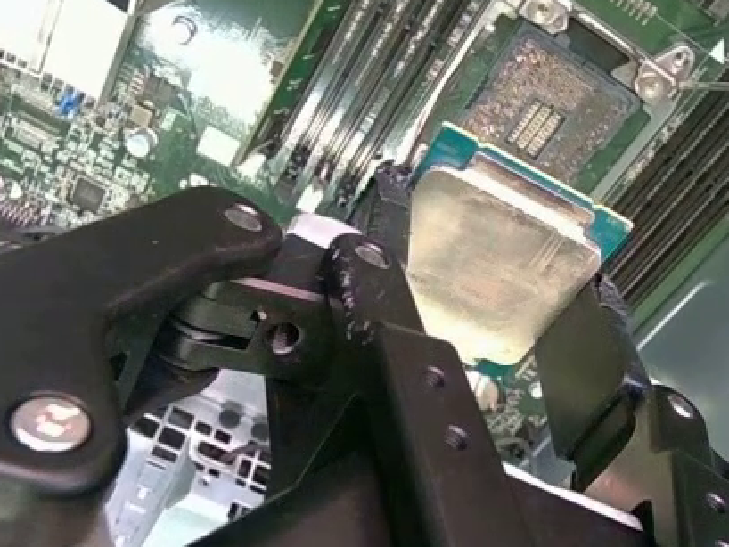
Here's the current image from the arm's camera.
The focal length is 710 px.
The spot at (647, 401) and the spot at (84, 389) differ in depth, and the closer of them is the spot at (84, 389).
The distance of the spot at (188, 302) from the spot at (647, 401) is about 7.5cm.
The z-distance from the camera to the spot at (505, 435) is 33.1cm.
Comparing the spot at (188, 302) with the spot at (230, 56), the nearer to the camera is the spot at (188, 302).
